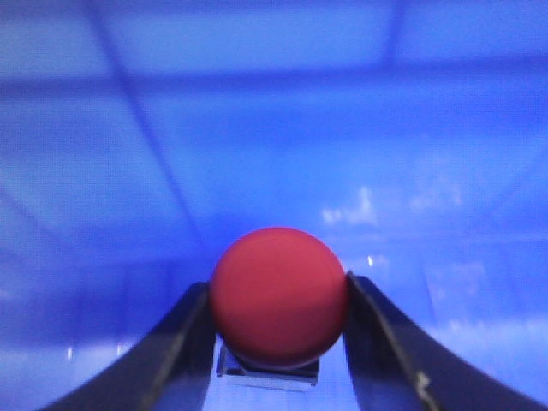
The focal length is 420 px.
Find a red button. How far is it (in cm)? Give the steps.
Position in the image: (278, 293)
Endpoints: (271, 228), (287, 367)
Span in the image = sqrt((287 - 271)**2 + (367 - 228)**2) = 140 px
Physical span ~ 3.7 cm
Depth = focal length * physical span / span in the image = 420 * 3.7 / 140 = 11.1 cm
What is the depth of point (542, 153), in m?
0.163
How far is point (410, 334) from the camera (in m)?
0.083
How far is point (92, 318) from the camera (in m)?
0.214
